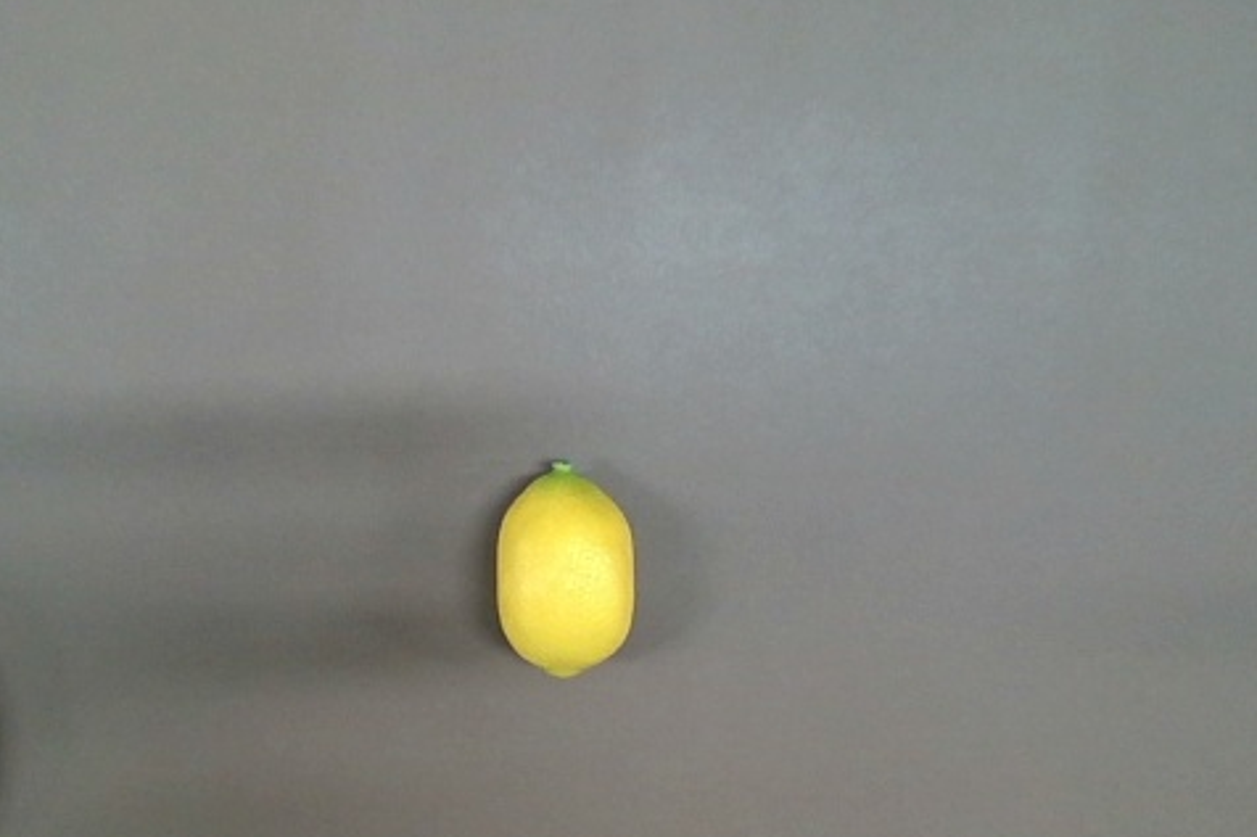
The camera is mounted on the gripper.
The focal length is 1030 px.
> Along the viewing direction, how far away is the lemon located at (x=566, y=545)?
421 mm.
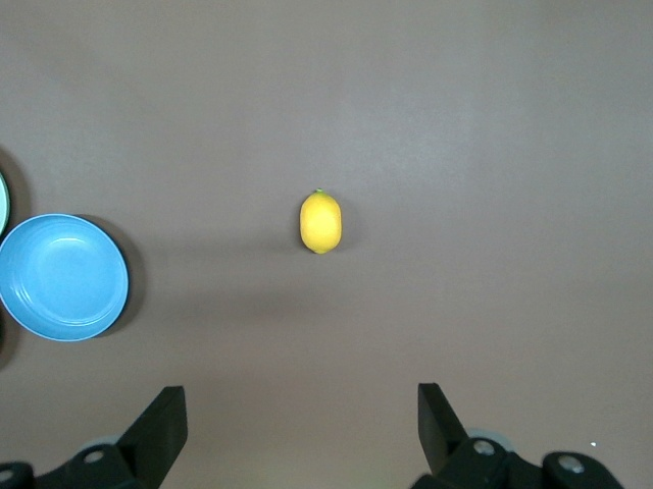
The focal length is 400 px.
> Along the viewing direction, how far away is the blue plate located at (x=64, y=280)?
610 mm.
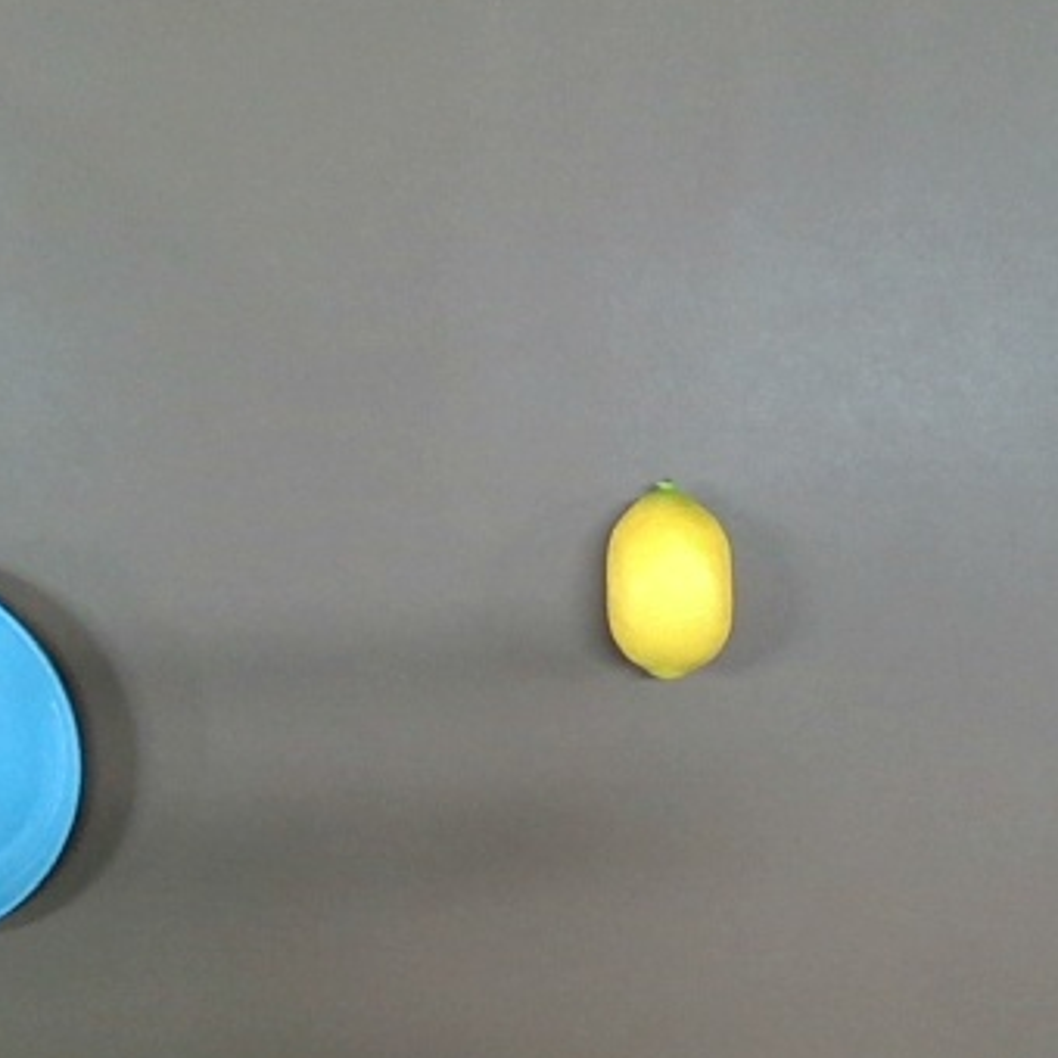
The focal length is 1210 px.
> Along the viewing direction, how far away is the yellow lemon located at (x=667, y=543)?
547 mm.
